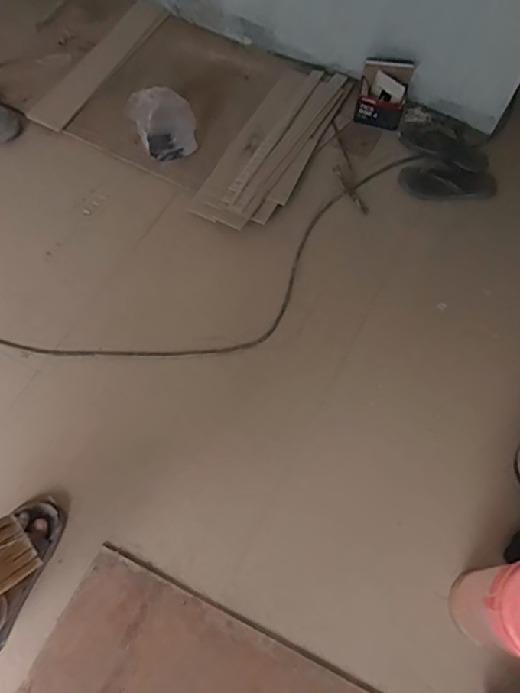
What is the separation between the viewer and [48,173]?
4.716 ft

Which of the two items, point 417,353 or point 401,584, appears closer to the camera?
point 401,584

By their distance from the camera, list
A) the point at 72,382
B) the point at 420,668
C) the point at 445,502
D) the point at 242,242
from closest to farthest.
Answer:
the point at 420,668 < the point at 445,502 < the point at 72,382 < the point at 242,242

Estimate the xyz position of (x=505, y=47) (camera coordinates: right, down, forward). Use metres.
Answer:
(0.639, -0.777, 1.378)

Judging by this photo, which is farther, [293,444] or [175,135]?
[175,135]

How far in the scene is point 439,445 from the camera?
1154 millimetres

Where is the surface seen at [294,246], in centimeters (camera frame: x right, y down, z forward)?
(8.8, -25.2, 134.0)

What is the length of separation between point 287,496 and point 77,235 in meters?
0.846

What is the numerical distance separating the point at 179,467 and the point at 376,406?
45.6cm

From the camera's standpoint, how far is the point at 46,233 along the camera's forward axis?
137.1cm

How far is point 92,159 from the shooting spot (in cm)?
145.5

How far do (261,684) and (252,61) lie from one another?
1589 mm

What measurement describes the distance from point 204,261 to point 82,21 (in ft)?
3.058

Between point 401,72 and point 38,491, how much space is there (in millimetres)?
1362

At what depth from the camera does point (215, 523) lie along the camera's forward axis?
1.067m

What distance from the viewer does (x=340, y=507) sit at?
1113mm

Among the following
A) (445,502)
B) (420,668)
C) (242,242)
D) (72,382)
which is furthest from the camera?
(242,242)

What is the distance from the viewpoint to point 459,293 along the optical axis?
52.50 inches

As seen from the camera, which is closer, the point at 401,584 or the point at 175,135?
the point at 401,584

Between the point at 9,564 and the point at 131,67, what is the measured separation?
145.2cm

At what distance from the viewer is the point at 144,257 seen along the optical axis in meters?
1.356

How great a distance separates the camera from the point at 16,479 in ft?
3.696

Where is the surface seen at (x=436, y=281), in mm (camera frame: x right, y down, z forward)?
(446, -165, 1341)
